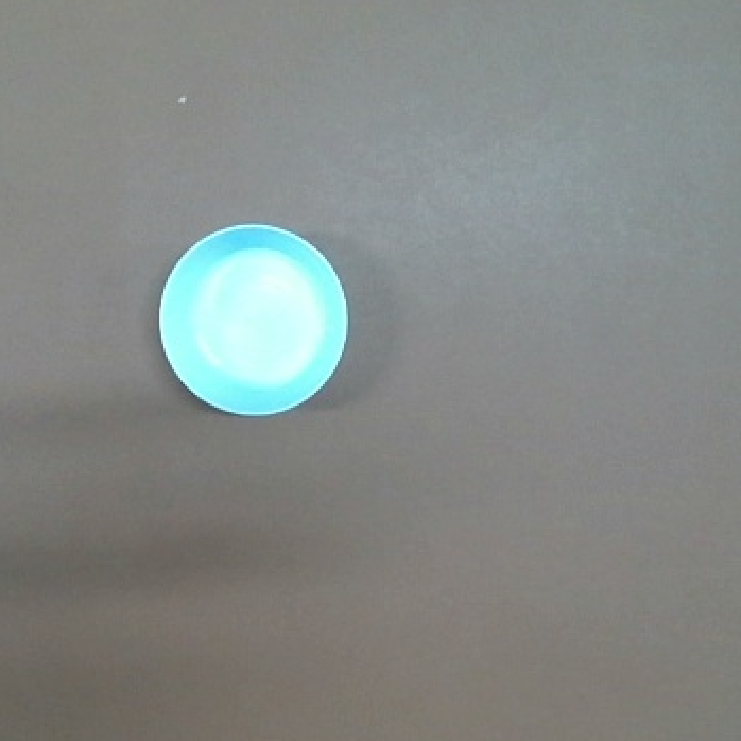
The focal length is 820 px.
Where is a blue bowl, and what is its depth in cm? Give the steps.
Pixel: (251, 306)
Endpoints: (253, 226), (253, 415)
Span in the image = 415 - 226 = 189 px
Actual span ≈ 12.4 cm
Distance = focal length · actual span / span in the image = 820 · 12.4 / 189 = 53.8 cm
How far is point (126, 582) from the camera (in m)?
0.617
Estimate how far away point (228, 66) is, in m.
0.522
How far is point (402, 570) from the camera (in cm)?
60.2
